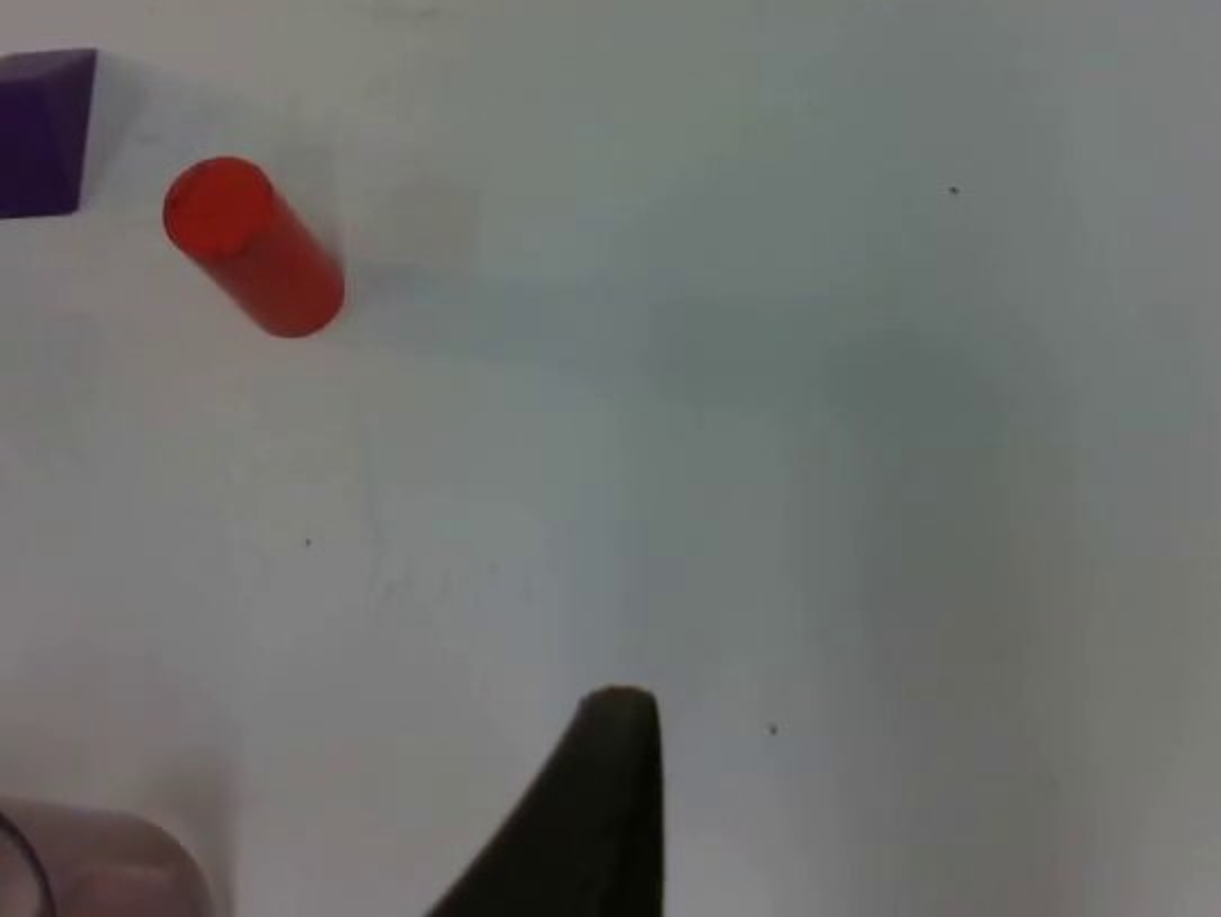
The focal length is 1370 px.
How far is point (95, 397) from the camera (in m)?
0.406
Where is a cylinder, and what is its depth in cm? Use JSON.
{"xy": [255, 246], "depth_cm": 35.9}
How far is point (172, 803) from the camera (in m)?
0.367
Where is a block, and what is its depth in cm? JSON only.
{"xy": [46, 131], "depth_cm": 41.3}
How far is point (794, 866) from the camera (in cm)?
35.5
